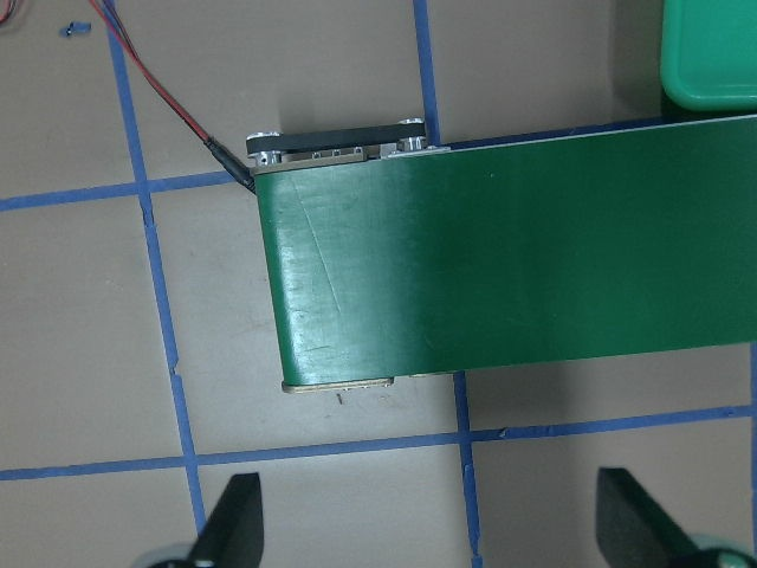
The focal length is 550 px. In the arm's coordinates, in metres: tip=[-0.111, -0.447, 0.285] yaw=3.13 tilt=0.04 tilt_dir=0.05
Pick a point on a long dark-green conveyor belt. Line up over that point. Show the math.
Long dark-green conveyor belt: pixel (597, 245)
Spot straight below the gripper: (416, 332)
Gap right in the picture ≈ 0.121 m
Gap up in the picture ≈ 0.057 m
Picture right, in the arm's axes = (cos(yaw), sin(yaw)) = (cos(3.13), sin(3.13)) = (-1.000, 0.012)
Picture up, in the arm's axes = (-sin(yaw), cos(yaw)) = (-0.012, -1.000)
Move = gap right · picture right + gap up · picture up = 0.121 · (-1.000, 0.012) + 0.057 · (-0.012, -1.000) = (-0.122, -0.056) m
Target = tip + move = (-0.111, -0.447) + (-0.122, -0.056) = (-0.233, -0.503) m
Distance to move = √((-0.122)² + (-0.056)²) = 0.134 m
Lined up already (within 0.02 m)? 0.134 ≥ 0.02, so no
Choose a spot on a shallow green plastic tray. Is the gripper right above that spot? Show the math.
Shallow green plastic tray: pixel (707, 34)
Spot straight below the gripper: (416, 332)
Gap right in the picture ≈ 0.220 m
Gap up in the picture ≈ 0.209 m
Picture right, in the arm's axes = (cos(yaw), sin(yaw)) = (cos(3.13), sin(3.13)) = (-1.000, 0.012)
Picture up, in the arm's axes = (-sin(yaw), cos(yaw)) = (-0.012, -1.000)
Move = gap right · picture right + gap up · picture up = 0.220 · (-1.000, 0.012) + 0.209 · (-0.012, -1.000) = (-0.223, -0.206) m
Target = tip + move = (-0.111, -0.447) + (-0.223, -0.206) = (-0.334, -0.653) m
Distance to move = √((-0.223)² + (-0.206)²) = 0.304 m
Lined up (within 0.02 m)? 0.304 ≥ 0.02, so no
